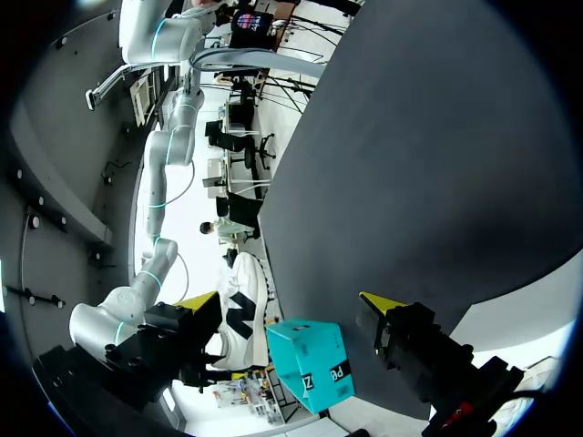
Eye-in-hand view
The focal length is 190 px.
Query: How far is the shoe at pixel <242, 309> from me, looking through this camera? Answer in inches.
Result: 14.4 inches
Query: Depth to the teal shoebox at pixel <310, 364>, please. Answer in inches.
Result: 17.1 inches
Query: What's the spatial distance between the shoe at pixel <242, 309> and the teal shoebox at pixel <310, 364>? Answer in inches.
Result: 10.8 inches
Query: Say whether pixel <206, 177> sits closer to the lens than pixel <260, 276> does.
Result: no
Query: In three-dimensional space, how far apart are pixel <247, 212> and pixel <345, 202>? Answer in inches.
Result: 81.3 inches
